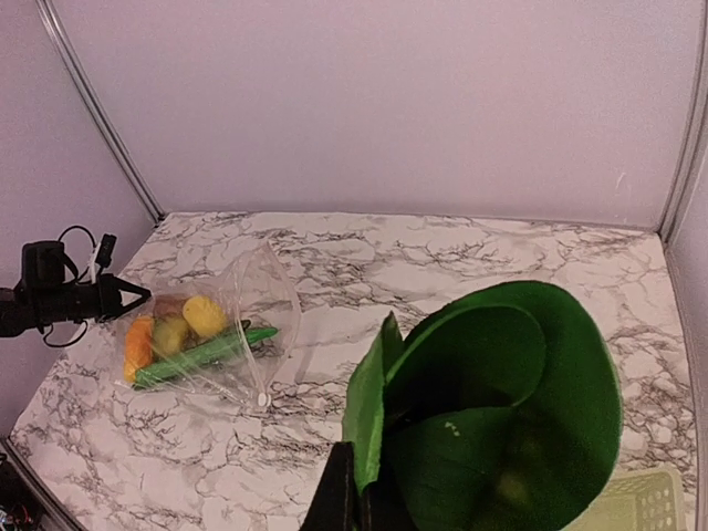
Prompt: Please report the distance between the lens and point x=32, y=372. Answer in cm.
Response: I'd say 63.7 cm.

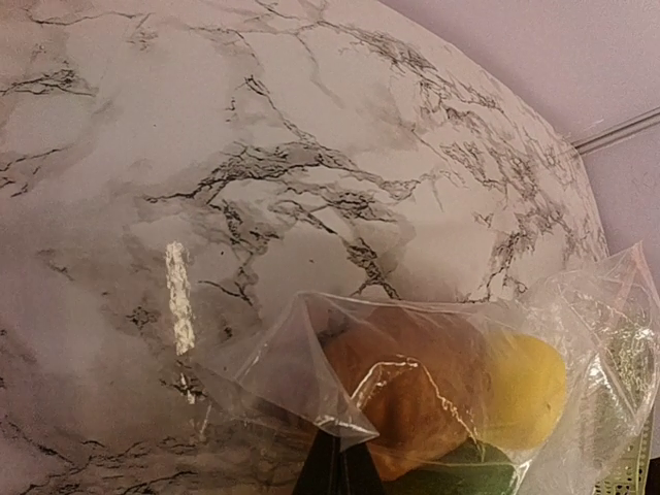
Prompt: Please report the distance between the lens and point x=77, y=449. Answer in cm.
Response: I'd say 7.8 cm.

